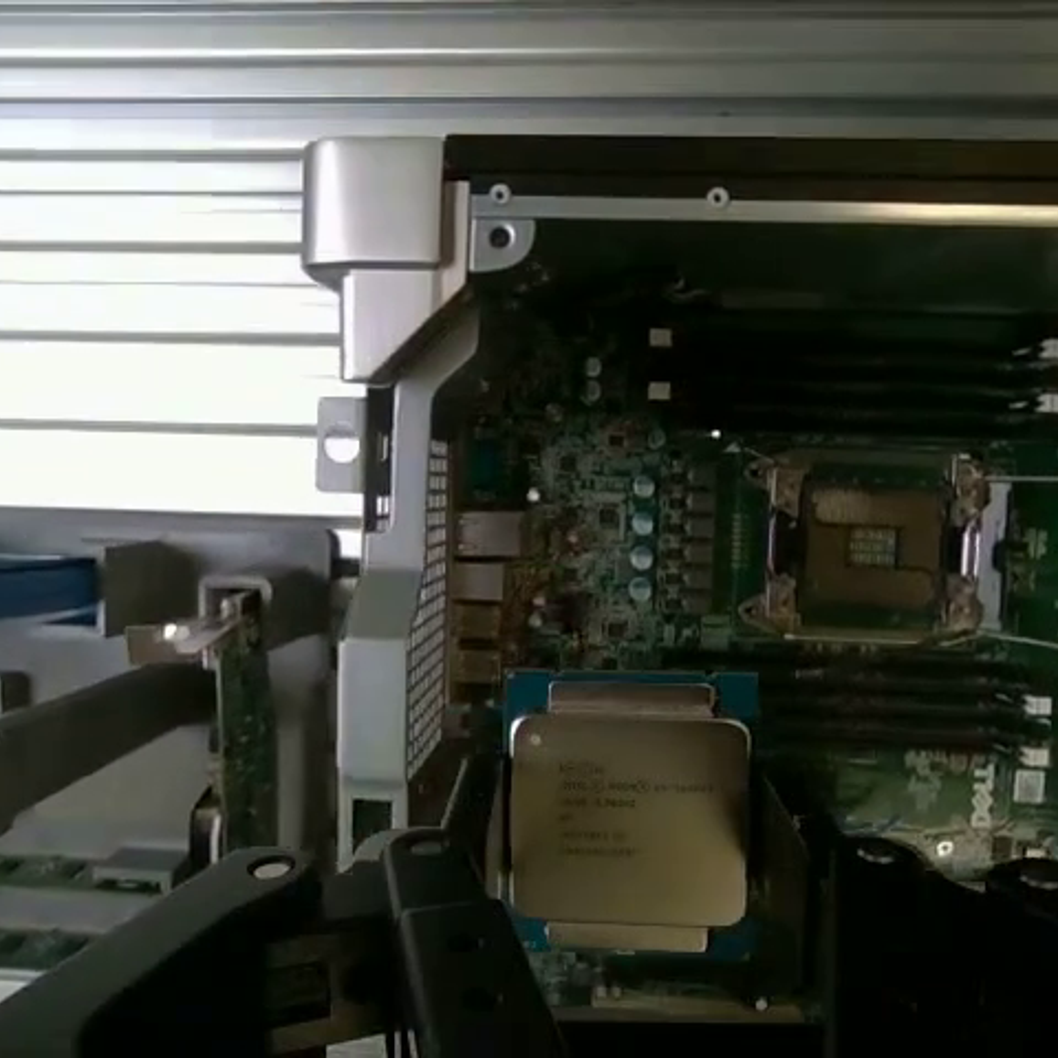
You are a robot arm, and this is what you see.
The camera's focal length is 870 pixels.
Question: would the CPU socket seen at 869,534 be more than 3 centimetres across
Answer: yes

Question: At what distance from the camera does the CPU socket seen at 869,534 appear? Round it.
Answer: 35 centimetres

